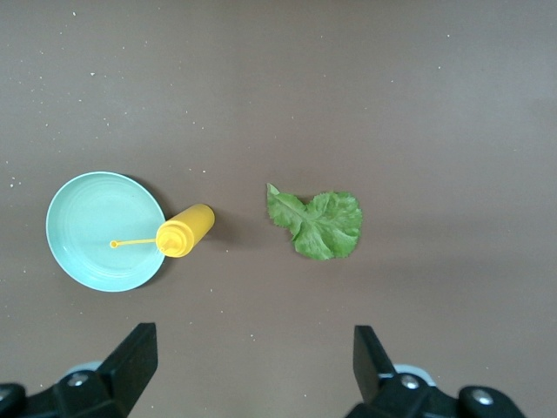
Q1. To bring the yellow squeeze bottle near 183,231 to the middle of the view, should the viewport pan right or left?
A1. left

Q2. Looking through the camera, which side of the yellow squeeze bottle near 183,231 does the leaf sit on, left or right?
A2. right

